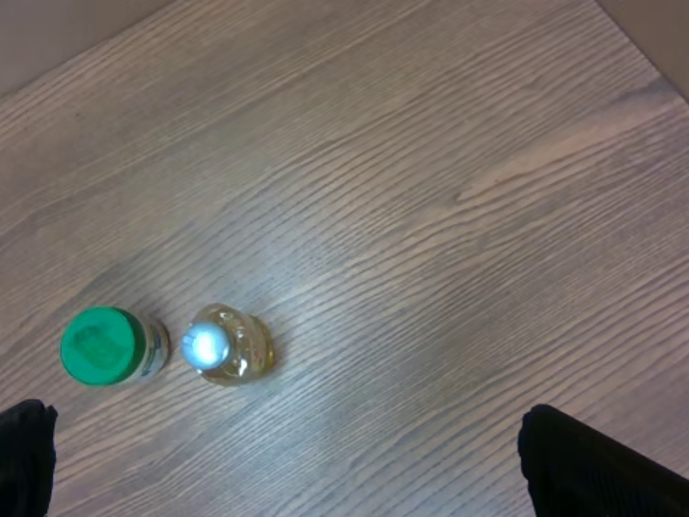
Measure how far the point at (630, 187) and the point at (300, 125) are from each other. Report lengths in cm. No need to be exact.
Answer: 34 centimetres
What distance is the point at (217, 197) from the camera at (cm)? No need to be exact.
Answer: 48 centimetres
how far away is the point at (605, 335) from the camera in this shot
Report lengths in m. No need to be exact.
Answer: 0.46 metres
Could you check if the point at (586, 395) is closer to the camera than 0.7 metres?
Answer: yes
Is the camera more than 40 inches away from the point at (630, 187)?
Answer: no
